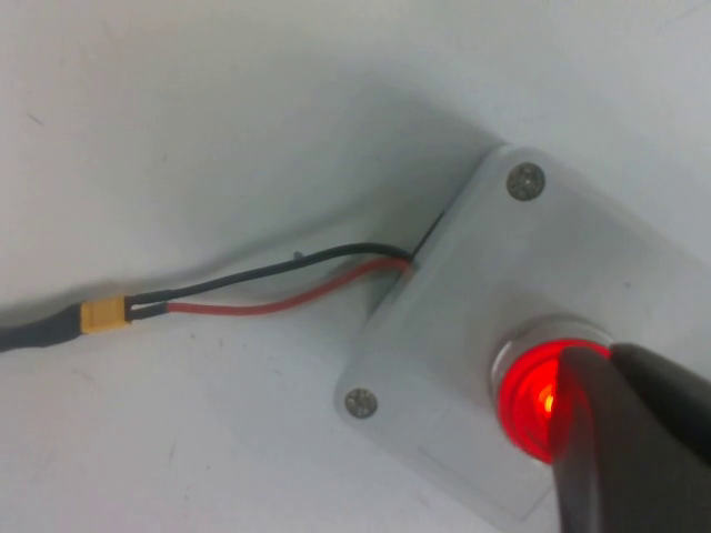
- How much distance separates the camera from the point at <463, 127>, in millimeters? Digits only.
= 195
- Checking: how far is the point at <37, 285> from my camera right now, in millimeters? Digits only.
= 224
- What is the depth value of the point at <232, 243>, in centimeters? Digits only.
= 21
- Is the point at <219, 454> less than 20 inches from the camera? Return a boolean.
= True
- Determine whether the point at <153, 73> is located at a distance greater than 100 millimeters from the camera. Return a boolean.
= True
